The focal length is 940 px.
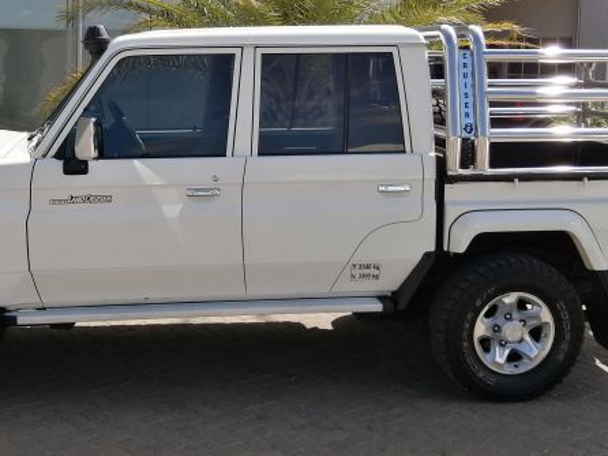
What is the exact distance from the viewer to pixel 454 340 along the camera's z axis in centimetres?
510

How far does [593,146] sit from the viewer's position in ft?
21.0

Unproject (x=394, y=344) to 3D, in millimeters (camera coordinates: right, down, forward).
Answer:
(586, 756, 6270)

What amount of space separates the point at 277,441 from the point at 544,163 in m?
2.74

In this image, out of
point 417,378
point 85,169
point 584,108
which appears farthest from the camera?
point 584,108

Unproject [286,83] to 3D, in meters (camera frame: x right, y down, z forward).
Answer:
(-0.09, -0.75, 4.90)

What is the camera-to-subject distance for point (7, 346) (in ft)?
19.7

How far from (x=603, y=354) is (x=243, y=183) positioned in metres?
2.79

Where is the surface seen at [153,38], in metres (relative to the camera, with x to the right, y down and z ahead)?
(-0.78, -0.97, 4.76)

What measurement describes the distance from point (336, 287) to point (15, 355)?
2161 millimetres

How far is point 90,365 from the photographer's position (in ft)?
18.6

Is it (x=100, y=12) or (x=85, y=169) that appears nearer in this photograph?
(x=85, y=169)

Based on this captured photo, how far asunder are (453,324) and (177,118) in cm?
181

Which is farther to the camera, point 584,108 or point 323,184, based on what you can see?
point 584,108

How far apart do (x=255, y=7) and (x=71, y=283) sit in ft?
16.4

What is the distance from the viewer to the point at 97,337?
620cm

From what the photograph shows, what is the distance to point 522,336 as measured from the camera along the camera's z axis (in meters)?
5.19

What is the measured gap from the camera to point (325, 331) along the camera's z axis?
257 inches

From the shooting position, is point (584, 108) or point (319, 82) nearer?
point (319, 82)

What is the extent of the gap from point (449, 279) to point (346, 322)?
1686 millimetres

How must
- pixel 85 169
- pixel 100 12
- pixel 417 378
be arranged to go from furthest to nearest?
pixel 100 12 > pixel 417 378 > pixel 85 169

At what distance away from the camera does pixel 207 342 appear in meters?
6.19

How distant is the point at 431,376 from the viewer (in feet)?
18.7
